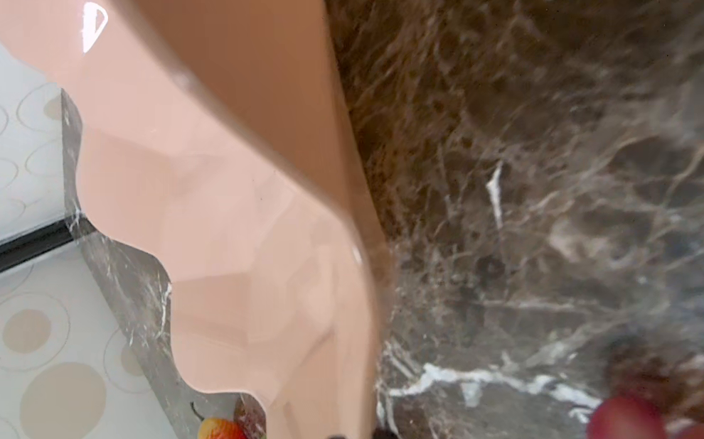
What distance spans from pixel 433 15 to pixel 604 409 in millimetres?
105

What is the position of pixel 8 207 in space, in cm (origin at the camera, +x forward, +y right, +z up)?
(62.9, -44.2, 1.7)

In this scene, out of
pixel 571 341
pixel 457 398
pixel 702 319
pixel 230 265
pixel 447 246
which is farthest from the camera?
pixel 230 265

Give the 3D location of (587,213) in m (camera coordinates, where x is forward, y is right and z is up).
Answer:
(0.115, 0.058, 0.002)

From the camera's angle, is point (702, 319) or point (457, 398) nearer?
point (702, 319)

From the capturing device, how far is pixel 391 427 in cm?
22.9

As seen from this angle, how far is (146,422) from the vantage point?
754mm

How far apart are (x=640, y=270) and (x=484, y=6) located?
0.069 metres

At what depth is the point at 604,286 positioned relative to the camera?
0.392ft

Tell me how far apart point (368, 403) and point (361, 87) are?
0.097 m

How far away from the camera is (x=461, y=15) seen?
11.8 cm

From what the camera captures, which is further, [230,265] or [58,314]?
[58,314]

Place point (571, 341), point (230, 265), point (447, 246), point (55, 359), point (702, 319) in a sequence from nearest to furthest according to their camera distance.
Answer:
point (702, 319)
point (571, 341)
point (447, 246)
point (230, 265)
point (55, 359)

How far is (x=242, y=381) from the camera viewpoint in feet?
0.724

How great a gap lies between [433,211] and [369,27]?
57 mm

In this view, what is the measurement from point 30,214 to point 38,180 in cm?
9.6

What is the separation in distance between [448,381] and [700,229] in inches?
4.23

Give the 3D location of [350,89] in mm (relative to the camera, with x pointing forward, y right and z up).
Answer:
(158, 0, 41)

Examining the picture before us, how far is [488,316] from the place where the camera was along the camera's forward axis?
15.4 cm

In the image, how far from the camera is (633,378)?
0.409 feet

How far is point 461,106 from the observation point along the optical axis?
0.423ft

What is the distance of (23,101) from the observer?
1.495ft

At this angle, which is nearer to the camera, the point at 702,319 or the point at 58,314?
the point at 702,319
